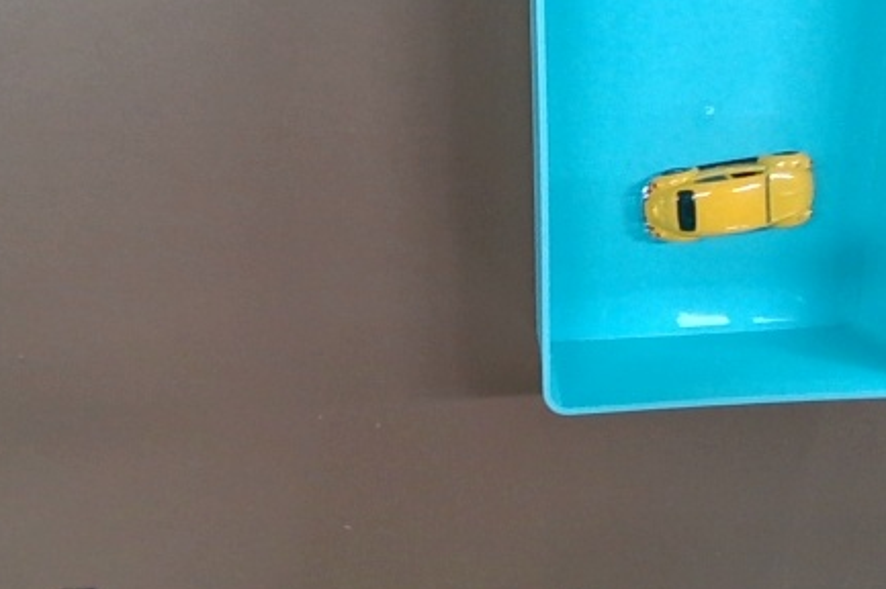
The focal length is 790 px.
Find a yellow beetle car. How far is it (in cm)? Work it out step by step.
Location: (762, 191)
Endpoints: (642, 209), (813, 185)
Apparent size = sqrt((813 - 642)^2 + (209 - 185)^2) = 173 px
True size: about 10.4 cm
Depth = focal length * true size / apparent size = 790 * 10.4 / 173 = 47.5 cm
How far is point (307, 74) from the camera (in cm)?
50.8
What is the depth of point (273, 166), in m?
0.527
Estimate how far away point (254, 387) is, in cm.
57.6
